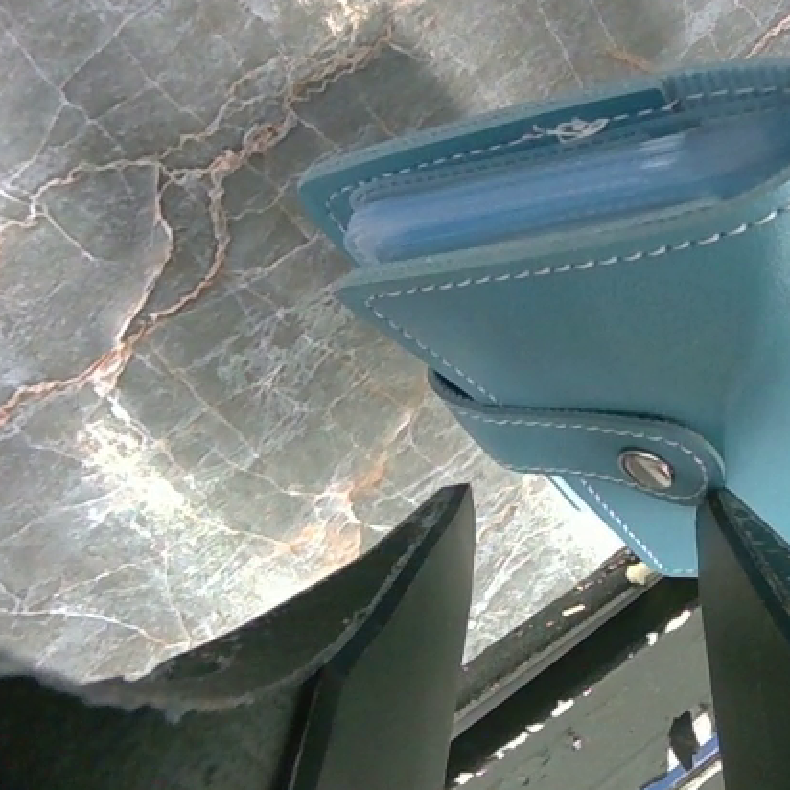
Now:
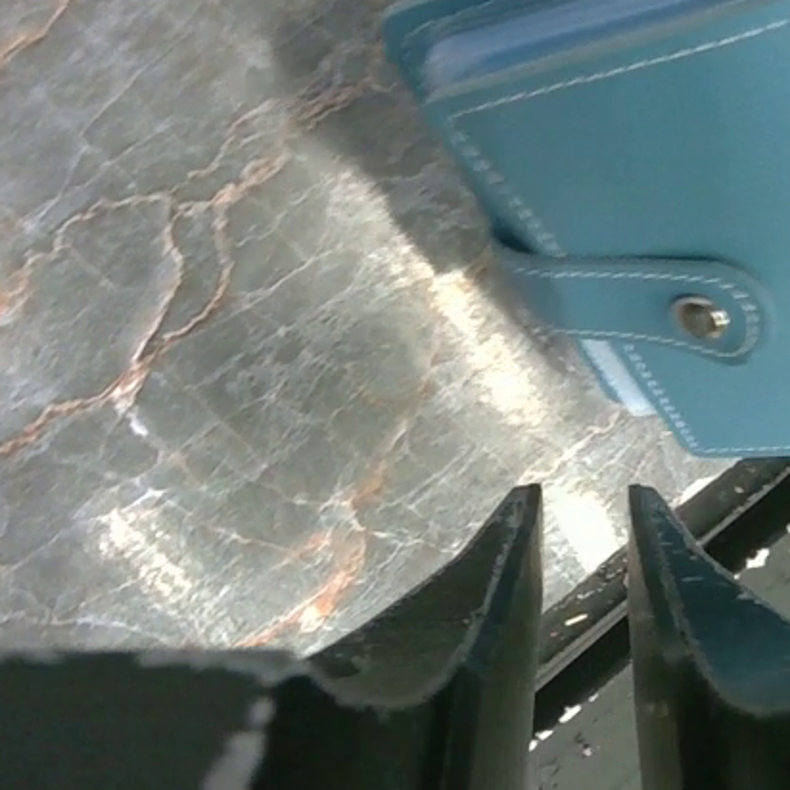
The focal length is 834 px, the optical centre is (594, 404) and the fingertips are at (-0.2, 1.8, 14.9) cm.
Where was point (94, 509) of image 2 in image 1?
[70, 497]
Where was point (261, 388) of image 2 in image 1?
[256, 373]
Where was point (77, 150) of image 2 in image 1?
[55, 106]
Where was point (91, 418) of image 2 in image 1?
[68, 402]
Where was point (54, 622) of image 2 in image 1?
[25, 612]
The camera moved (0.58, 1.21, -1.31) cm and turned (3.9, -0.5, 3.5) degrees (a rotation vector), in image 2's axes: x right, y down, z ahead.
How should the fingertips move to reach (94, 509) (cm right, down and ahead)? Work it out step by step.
In image 1: (70, 497)
Lens distortion: small
Corrected for the turn = (70, 497) rotated by (-3.9, 0.5, -3.5) degrees = (83, 586)
Disparity in y = 586 - 509 = 77 px
Pixels from centre = 586 - 404 = 182 px
Depth = (focal length × move down - pixels from centre × move ahead) / disparity = (834 × 1.21 - 182 × (-1.31)) / 77 = (1009.14 - (-238.42)) / 77 = 1247.56 / 77 = 16.2 cm
Right of the camera = (x - centre x) × depth / focal length = (94 - 594) × 16.2 / 834 = -9.7 cm
Down from the camera = (y - centre y) × depth / focal length = (509 - 404) × 16.2 / 834 = 2.0 cm
From the fingertips = (right, down, depth) - fingertips = (-9.7, 2.0, 16.2) - (-0.2, 1.8, 14.9) = (-9.5, 0.2, 1.3) cm
Would the fingertips close on that exact spot? no
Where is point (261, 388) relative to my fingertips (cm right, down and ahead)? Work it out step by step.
In image 1: (256, 373)
Lens distortion: small
Corrected for the turn = (256, 373) rotated by (-3.9, 0.5, -3.5) degrees = (265, 450)
Disparity in y = 450 - 388 = 62 px
Pixels from centre = 450 - 404 = 46 px
Depth = (focal length × move down - pixels from centre × move ahead) / disparity = (834 × 1.21 - 46 × (-1.31)) / 62 = (1009.14 - (-60.26)) / 62 = 1069.4 / 62 = 17.2 cm
Right of the camera = (x - centre x) × depth / focal length = (261 - 594) × 17.2 / 834 = -6.9 cm
Down from the camera = (y - centre y) × depth / focal length = (388 - 404) × 17.2 / 834 = -0.3 cm
From the fingertips = (right, down, depth) - fingertips = (-6.9, -0.3, 17.2) - (-0.2, 1.8, 14.9) = (-6.7, -2.1, 2.3) cm
Would the fingertips close on that exact spot? no
